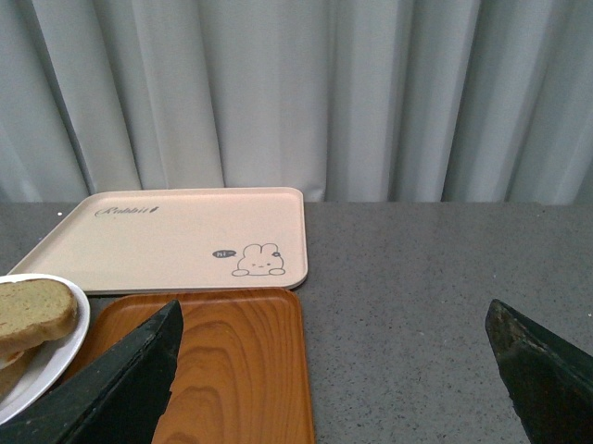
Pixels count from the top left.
Which direction and how far sideways to align the fingertips with the slice near 38,307 (mm)? left by 255
Say how far the tool tip is from the plate near 54,356. Answer in mm. 351
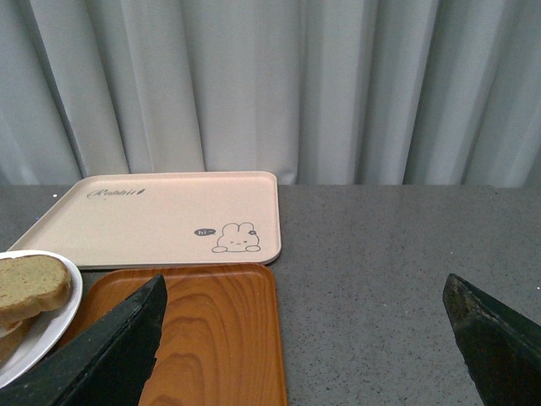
Which direction and how far sideways to align the fingertips with the plate near 49,326 (mm)? left by 237
Say how far the tool tip is from the slice near 35,281. Answer in mm. 359
